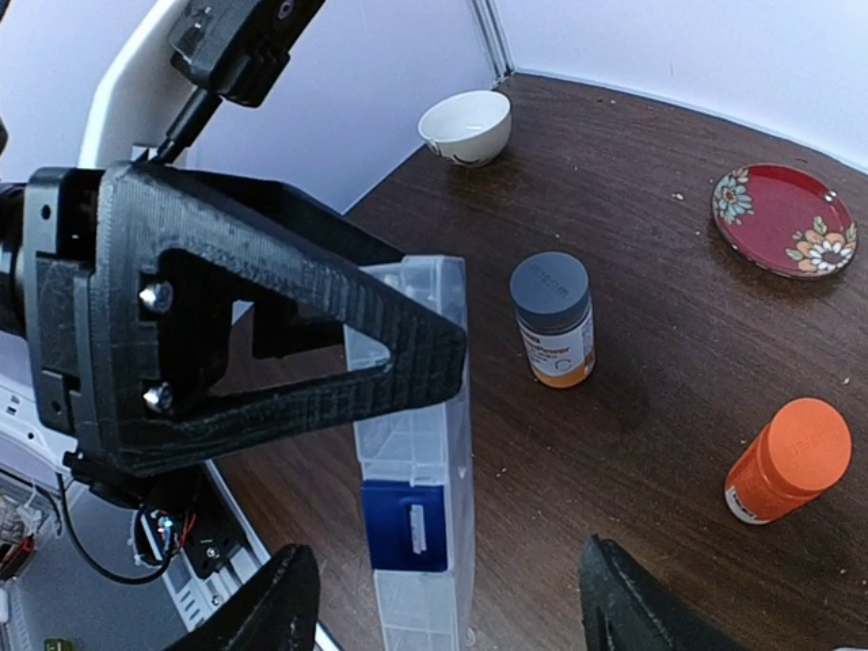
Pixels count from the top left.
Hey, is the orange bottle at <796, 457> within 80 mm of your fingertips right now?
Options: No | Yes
No
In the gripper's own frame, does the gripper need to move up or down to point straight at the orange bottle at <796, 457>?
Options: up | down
down
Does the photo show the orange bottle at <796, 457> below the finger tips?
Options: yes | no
no
